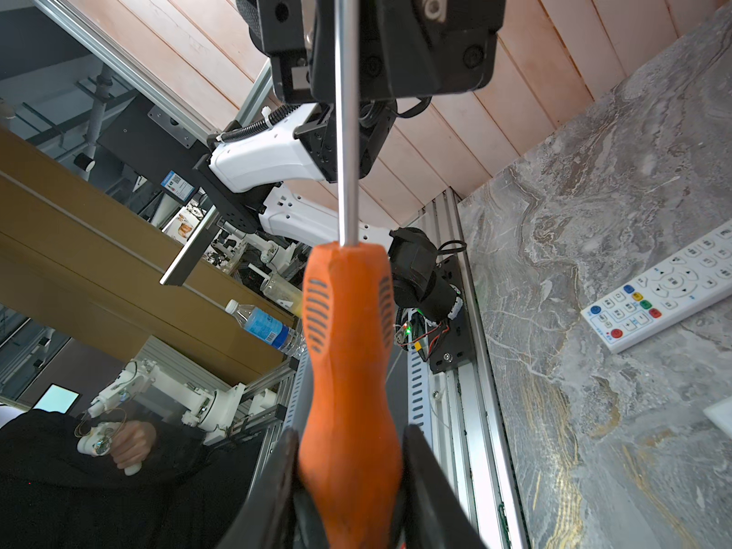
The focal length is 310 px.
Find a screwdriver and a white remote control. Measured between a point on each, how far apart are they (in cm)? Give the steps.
Screwdriver: pixel (348, 450), depth ~ 6.9 cm
White remote control: pixel (644, 317), depth ~ 27.5 cm
Offset in the image plane ~ 26.9 cm
Depth offset = 27.5 - 6.9 = 20.6 cm
Total distance = sqrt(offset in the image plane**2 + depth offset**2) = sqrt(26.9**2 + 20.6**2) = 33.9 cm
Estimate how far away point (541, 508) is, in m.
0.273
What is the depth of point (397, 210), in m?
0.763
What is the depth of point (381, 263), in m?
0.068
